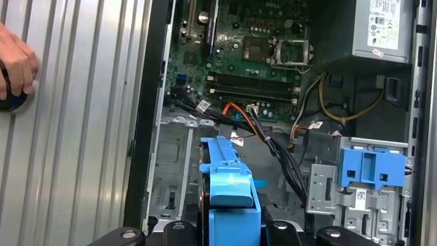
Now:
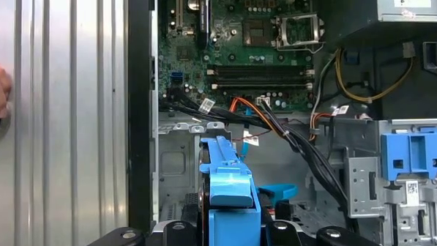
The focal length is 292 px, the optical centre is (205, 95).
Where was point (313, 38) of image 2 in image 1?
[303, 60]
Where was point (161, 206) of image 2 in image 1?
[153, 188]
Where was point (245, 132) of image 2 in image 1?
[233, 133]
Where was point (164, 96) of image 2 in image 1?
[168, 93]
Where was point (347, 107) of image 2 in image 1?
[321, 123]
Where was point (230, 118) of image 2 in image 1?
[222, 119]
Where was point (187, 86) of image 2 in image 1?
[189, 88]
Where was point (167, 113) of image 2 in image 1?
[168, 108]
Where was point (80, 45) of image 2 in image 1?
[102, 40]
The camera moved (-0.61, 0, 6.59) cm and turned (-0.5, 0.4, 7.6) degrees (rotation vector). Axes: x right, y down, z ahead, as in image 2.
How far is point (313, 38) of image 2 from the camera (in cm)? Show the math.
Match in image 1: (303, 60)
Lens distortion: small
With the camera's turn undone = (303, 60) rotated by (0.5, -0.4, -7.6) degrees = (295, 45)
Disparity in x = 295 - 313 = -18 px
Pixels from centre = 295 - 205 = 90 px
Depth = (focal length × move right - pixels from centre × move ahead) / disparity = (292 × (-0.61) - 90 × 6.59) / (-18) = (-178.12 - 593.1) / (-18) = -771.22 / (-18) = 42.8 cm
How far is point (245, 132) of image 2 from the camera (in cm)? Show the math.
Match in image 1: (233, 133)
Lens distortion: small
With the camera's turn undone = (233, 133) rotated by (0.5, -0.4, -7.6) degrees = (236, 127)
Disparity in x = 236 - 245 = -9 px, too small to triangulate
Depth ≈ 38.5 cm
